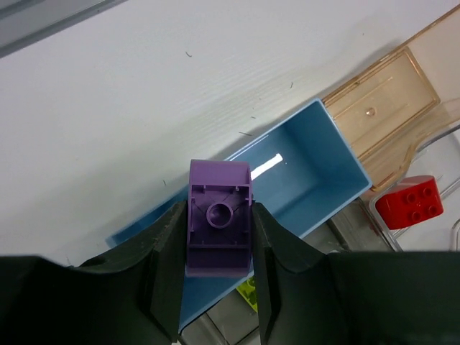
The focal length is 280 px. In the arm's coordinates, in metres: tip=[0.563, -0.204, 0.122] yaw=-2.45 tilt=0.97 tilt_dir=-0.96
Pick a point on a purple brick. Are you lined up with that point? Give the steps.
Purple brick: pixel (219, 185)
Going straight down, the gripper lands at: (220, 207)
Error right in the image ≈ -0.001 m
Error up in the image ≈ 0.011 m
Image right, in the arm's axes = (cos(yaw), sin(yaw)) = (cos(-2.45), sin(-2.45)) = (-0.770, -0.638)
Image up, in the arm's axes = (-sin(yaw), cos(yaw)) = (0.638, -0.770)
Move = error right · image right + error up · image up = -0.001 · (-0.770, -0.638) + 0.011 · (0.638, -0.770) = (0.008, -0.008) m
Target = tip + move = (0.563, -0.204) + (0.008, -0.008) = (0.571, -0.212) m
Length of the move = √(0.008² + (-0.008)²) = 0.011 m
Lined up (within 0.02 m)? 0.011 < 0.02, so yes
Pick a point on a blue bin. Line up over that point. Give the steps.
Blue bin: pixel (307, 174)
Going straight down, the gripper lands at: (220, 207)
Error right in the image ≈ 0.090 m
Error up in the image ≈ 0.027 m
Image right, in the arm's axes = (cos(yaw), sin(yaw)) = (cos(-2.45), sin(-2.45)) = (-0.770, -0.638)
Image up, in the arm's axes = (-sin(yaw), cos(yaw)) = (0.638, -0.770)
Move = error right · image right + error up · image up = 0.090 · (-0.770, -0.638) + 0.027 · (0.638, -0.770) = (-0.052, -0.078) m
Target = tip + move = (0.563, -0.204) + (-0.052, -0.078) = (0.511, -0.282) m
Length of the move = √((-0.052)² + (-0.078)²) = 0.094 m
Lined up before the move (within 0.02 m)? 0.094 ≥ 0.02, so no
